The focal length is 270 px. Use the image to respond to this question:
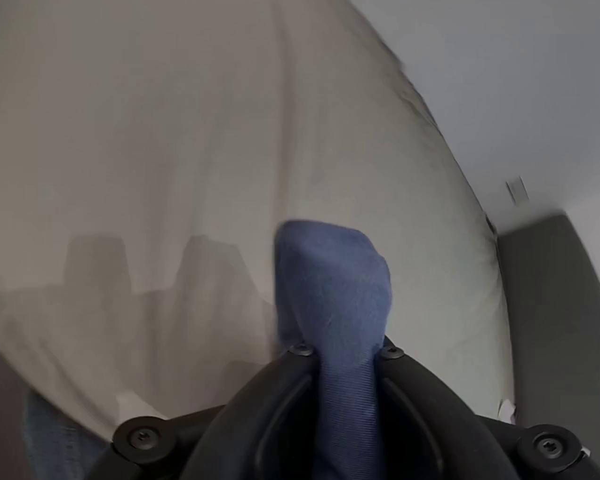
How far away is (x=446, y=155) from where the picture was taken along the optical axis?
1.104 meters

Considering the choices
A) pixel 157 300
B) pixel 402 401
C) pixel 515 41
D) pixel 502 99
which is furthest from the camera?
pixel 502 99

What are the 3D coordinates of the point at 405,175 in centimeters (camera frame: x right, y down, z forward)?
(26.4, -16.2, 62.7)

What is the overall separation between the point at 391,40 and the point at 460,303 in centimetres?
122.5

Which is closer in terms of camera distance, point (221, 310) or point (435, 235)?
point (221, 310)

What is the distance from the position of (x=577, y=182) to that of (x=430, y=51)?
1156 mm

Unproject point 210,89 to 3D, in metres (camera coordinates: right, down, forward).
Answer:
(-0.122, -0.184, 0.295)

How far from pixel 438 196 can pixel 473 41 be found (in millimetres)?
859

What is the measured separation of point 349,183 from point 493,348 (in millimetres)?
778

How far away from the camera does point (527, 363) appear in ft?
2.495

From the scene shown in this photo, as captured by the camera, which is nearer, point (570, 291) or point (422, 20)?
point (570, 291)

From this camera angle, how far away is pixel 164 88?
252mm

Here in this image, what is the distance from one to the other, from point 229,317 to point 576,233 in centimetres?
163.3

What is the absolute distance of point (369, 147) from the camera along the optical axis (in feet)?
1.754

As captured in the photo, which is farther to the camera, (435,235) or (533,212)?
(533,212)

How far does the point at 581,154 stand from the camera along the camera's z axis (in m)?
0.833

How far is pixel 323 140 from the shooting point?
42.6cm

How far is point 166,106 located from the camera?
0.820ft

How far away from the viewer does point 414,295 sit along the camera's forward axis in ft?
1.507

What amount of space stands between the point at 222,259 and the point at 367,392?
7.81 inches

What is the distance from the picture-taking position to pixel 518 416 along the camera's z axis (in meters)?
0.647

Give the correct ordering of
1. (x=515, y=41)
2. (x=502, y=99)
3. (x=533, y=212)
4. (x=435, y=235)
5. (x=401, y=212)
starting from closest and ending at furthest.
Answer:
(x=401, y=212) → (x=435, y=235) → (x=515, y=41) → (x=502, y=99) → (x=533, y=212)

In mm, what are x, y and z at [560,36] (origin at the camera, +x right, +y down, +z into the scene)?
(1156, -949, 553)
